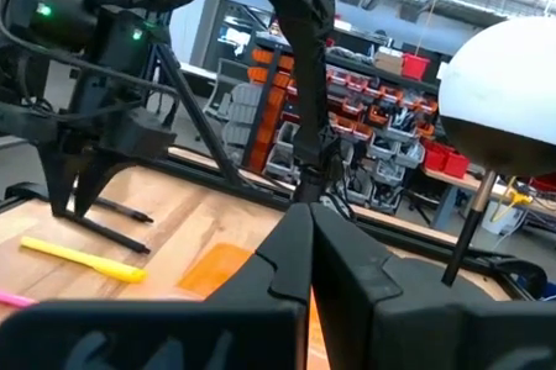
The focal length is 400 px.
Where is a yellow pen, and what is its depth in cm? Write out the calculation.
Location: (127, 273)
Edges: (21, 240), (142, 278)
Size in the image = sqrt((142 - 21)**2 + (278 - 240)**2) = 127 px
Physical size ~ 13.9 cm
Distance = focal length * physical size / size in the image = 400 * 13.9 / 127 = 43.8 cm
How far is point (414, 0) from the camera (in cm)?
466.6
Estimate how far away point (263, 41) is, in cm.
298.9
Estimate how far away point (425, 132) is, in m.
2.444
